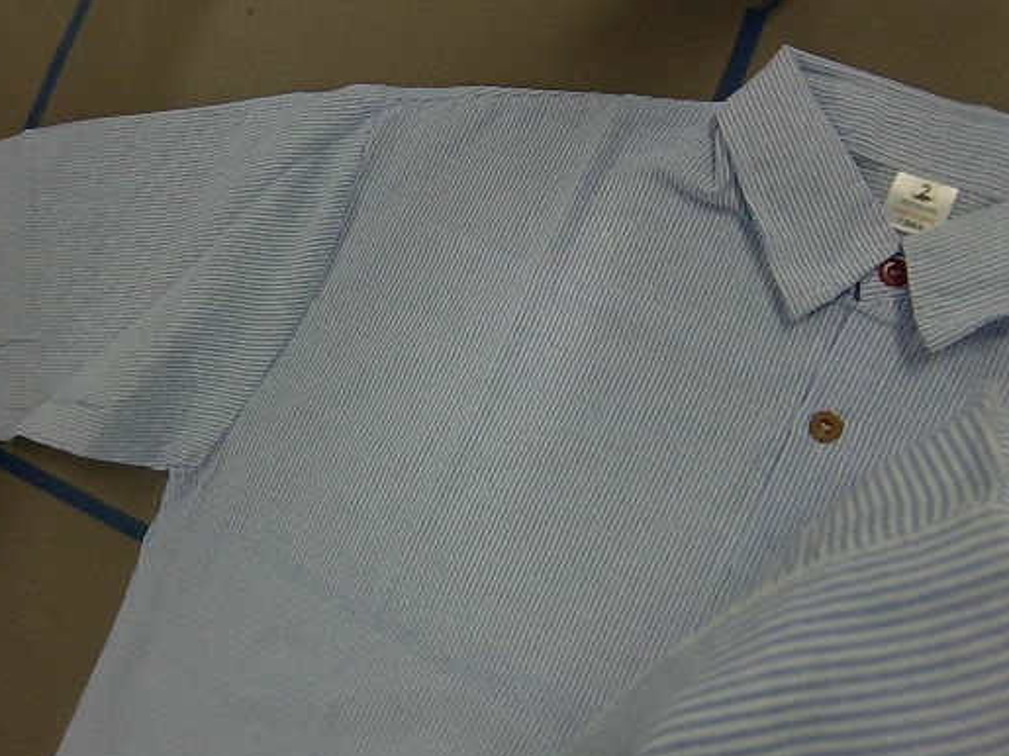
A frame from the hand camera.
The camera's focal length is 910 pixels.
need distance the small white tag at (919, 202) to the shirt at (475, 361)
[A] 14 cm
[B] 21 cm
B
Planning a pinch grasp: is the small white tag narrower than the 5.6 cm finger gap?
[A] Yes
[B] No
A
